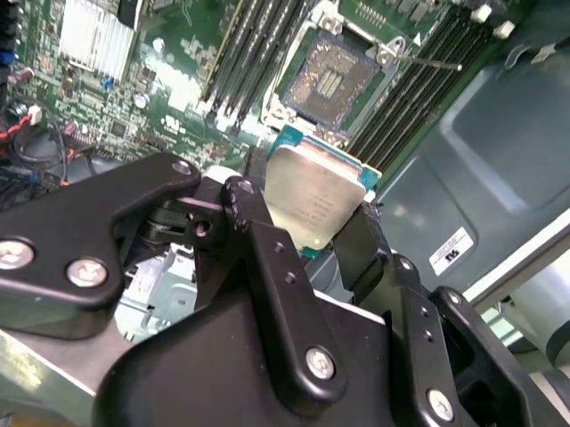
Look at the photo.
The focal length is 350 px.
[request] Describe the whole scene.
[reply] A black gripper with visible screws reaches over the inside of a computer, holding a metal-topped processor. Behind it is a green circuit board with an open CPU socket, memory slots on both sides and a silver heatsink. Grey metal casing is on the right, and some wires are on the left.
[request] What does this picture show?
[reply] A black robotic gripper holds a computer processor above a green motherboard with an open CPU socket.
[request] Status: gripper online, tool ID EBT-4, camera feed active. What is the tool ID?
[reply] EBT-4
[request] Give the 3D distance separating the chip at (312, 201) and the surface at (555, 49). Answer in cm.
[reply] 18.2
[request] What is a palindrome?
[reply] A palindrome is a word or phrase that reads the same forwards and backwards.
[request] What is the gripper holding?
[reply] It is holding a processor with a metal top and green edges.
